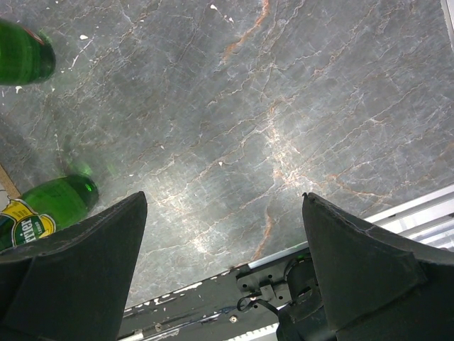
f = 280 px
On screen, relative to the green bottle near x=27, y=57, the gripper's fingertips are lower.
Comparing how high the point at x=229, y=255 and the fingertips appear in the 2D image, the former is lower.
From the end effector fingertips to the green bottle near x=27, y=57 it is 11.3 inches.
